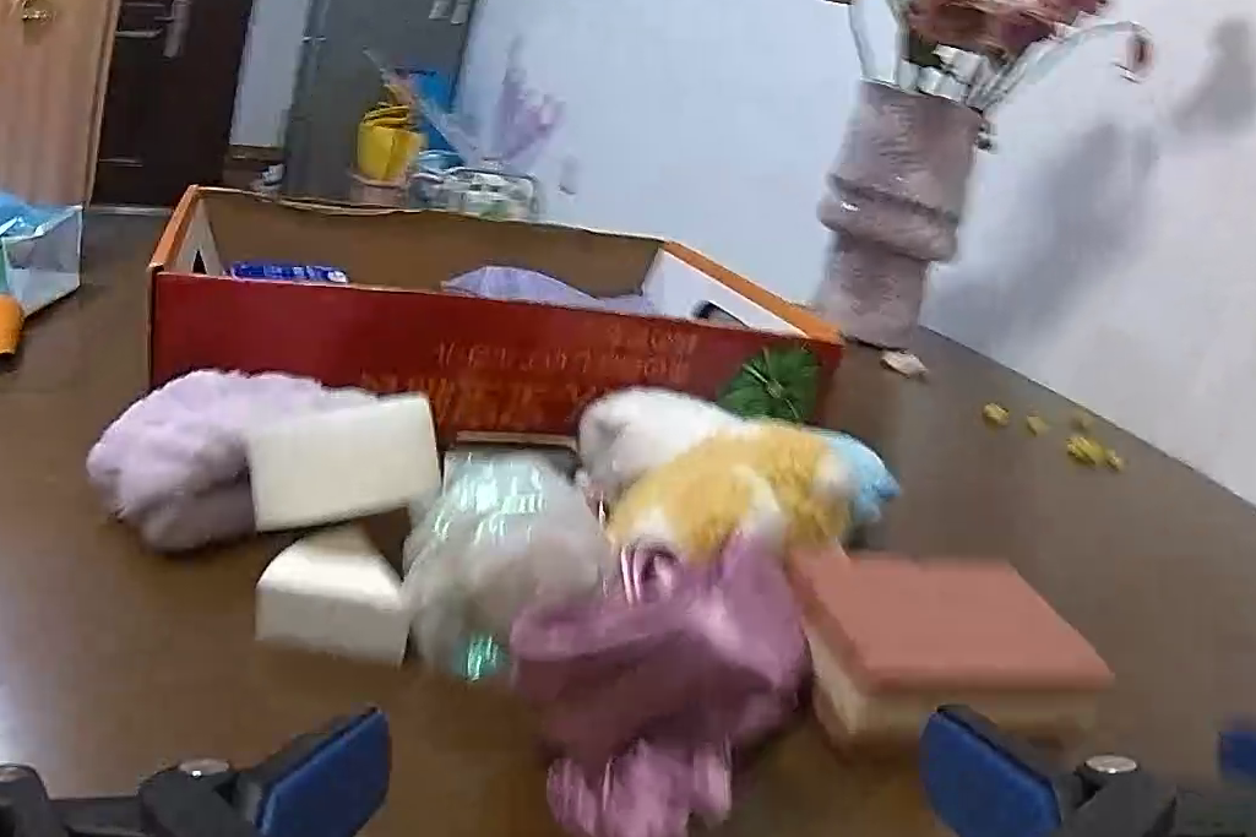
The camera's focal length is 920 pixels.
Input: How wide does the hand have to open to take the white sponge near (327,466)? Roughly is fine.
Output: It's about 33 millimeters across.
Input: Of the white sponge near (327,466) and the cardboard box near (496,367), which lies nearer to the camera?
Output: The white sponge is closest.
Input: What is the direct line distance between the white sponge near (327,466) and the cardboard box near (496,367)? Roughly is fine.
Output: It comes to 133 millimeters.
